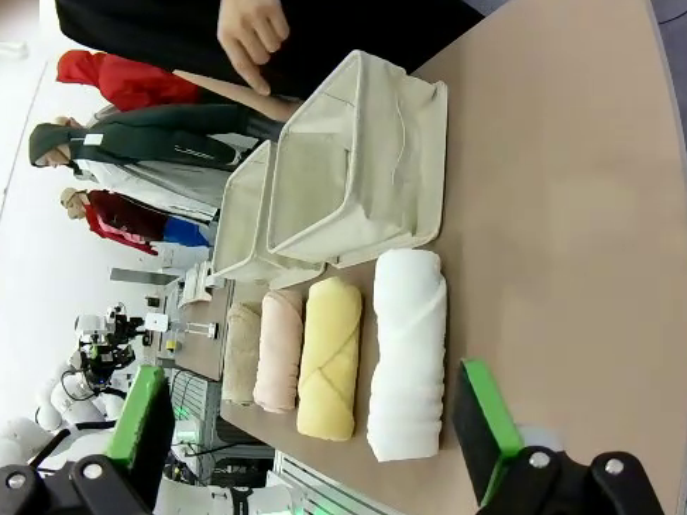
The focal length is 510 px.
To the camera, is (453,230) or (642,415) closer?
(642,415)

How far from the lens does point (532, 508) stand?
0.082 metres

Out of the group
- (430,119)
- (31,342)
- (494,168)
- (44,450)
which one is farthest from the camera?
(31,342)

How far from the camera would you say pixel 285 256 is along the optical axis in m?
0.759

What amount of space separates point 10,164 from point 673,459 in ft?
18.512

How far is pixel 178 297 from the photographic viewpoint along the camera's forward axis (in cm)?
257.4

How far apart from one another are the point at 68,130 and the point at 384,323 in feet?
6.760

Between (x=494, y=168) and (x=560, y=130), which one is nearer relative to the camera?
(x=560, y=130)

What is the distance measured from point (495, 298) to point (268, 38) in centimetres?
42.4

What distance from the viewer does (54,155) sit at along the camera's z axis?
203.6 centimetres

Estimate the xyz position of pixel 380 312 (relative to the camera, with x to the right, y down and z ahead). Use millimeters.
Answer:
(40, 60, 558)

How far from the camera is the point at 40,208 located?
4.519 metres

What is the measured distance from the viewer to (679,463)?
29.2 centimetres

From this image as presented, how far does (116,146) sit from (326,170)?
4.706 feet

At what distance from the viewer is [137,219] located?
3567mm

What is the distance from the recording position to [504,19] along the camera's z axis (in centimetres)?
55.4

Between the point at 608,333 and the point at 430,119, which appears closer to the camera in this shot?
the point at 608,333

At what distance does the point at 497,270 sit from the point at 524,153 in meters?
0.124

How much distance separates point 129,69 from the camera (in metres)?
2.250

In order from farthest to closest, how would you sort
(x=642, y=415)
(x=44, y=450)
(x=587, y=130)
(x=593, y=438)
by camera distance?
(x=44, y=450)
(x=587, y=130)
(x=593, y=438)
(x=642, y=415)

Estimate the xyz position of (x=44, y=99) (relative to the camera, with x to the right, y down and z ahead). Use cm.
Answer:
(-325.8, -171.4, 474.5)

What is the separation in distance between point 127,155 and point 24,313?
3338 mm

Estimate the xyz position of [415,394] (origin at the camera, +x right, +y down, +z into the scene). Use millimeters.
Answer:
(74, 140, 509)
